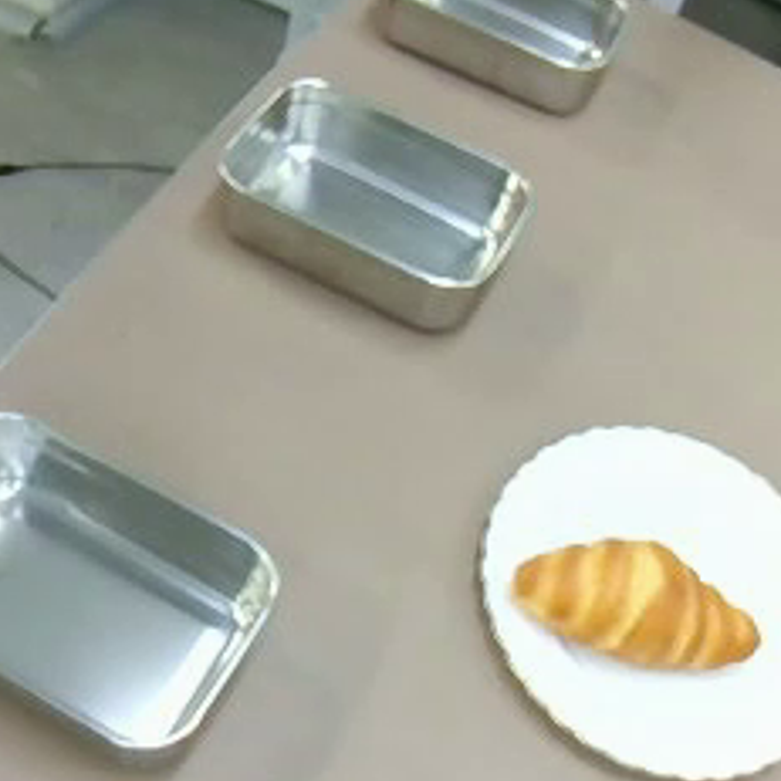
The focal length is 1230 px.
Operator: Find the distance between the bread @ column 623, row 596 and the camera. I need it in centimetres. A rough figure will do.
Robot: ~62 cm
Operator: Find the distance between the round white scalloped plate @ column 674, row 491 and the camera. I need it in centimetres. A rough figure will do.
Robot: ~70 cm
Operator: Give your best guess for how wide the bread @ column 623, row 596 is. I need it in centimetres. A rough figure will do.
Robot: ~7 cm
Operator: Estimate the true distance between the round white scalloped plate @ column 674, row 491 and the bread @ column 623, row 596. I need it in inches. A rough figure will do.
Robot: ~4 in
